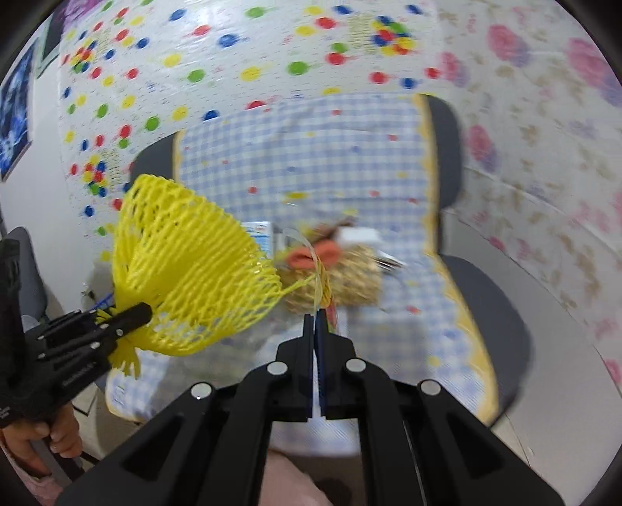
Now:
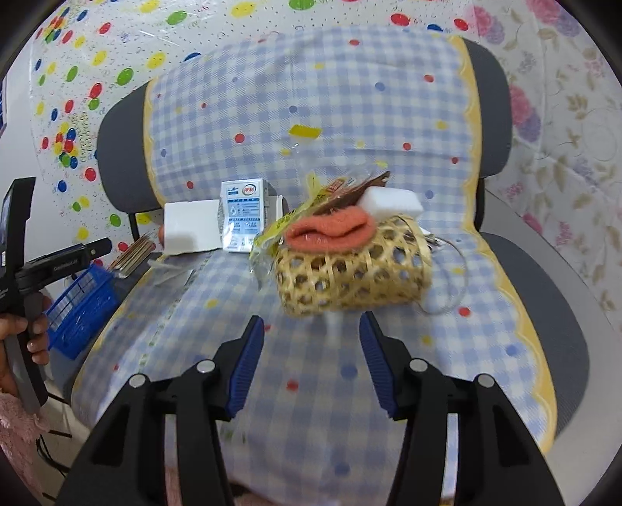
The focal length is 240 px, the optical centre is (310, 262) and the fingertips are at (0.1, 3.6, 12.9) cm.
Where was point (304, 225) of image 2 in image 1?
[298, 253]
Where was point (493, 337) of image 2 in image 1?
[436, 326]
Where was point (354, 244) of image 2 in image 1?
[327, 264]
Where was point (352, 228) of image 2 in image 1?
[326, 254]
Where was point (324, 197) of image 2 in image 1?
[313, 235]
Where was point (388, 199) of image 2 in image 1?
[352, 234]
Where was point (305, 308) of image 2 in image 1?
[300, 307]
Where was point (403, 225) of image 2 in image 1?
[361, 251]
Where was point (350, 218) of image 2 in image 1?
[324, 249]
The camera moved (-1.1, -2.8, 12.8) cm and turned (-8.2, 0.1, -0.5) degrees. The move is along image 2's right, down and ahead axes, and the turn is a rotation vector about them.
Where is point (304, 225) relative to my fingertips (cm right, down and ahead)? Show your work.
Match in image 1: (298, 253)
Lens distortion: small
With the camera's turn undone = (298, 253) rotated by (8.2, -0.1, 0.5) degrees = (298, 218)
Disparity in y = 218 - 225 = -7 px, too small to triangulate
Depth: about 19.3 cm
Right of the camera = (x - centre x) * depth / focal length = (304 - 310) * 19.3 / 240 = -0.5 cm
Down from the camera = (y - centre y) * depth / focal length = (225 - 262) * 19.3 / 240 = -3.0 cm
Offset = (right, down, depth) - fingertips = (-0.5, -3.0, 19.3) - (0.1, 3.6, 12.9) = (-0.6, -6.6, 6.4) cm
Would closing now pinch that exact spot? no
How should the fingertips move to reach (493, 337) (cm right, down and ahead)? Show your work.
Match in image 1: (436, 326)
Lens distortion: too large to triangulate
Depth: about 18.5 cm
Right of the camera: about 18.9 cm
Down from the camera: about 7.7 cm
Offset = (right, down, depth) - fingertips = (18.9, 7.7, 18.5) - (0.1, 3.6, 12.9) = (18.8, 4.1, 5.6) cm
Would closing now pinch that exact spot? no
